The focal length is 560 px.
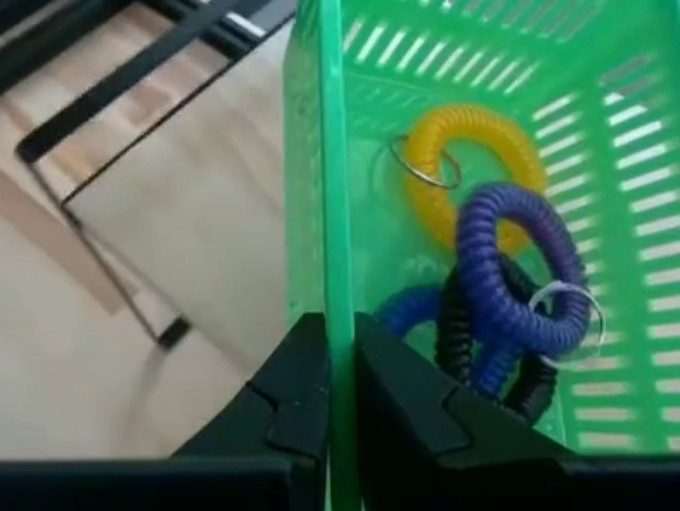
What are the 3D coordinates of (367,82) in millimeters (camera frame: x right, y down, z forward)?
(9, -62, 204)

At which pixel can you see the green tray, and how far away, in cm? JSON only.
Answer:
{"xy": [336, 253], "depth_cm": 10.0}

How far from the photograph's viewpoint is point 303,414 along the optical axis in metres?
0.067

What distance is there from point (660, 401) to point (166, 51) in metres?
0.198

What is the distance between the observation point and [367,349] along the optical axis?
89mm

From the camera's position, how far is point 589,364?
190mm

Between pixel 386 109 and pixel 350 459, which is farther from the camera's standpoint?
pixel 386 109

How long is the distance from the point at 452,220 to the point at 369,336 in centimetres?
9.9

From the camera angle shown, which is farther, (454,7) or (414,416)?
(454,7)

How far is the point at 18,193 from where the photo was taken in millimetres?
375

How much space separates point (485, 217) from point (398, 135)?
4.9 cm

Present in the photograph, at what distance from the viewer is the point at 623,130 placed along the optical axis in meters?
0.194

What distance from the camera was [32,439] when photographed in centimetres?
30.3

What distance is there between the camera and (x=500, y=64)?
0.209m

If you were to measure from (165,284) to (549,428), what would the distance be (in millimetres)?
137

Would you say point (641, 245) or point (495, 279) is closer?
point (495, 279)

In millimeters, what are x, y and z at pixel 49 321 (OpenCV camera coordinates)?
(-181, 41, 335)

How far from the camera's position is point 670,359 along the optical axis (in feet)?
0.561
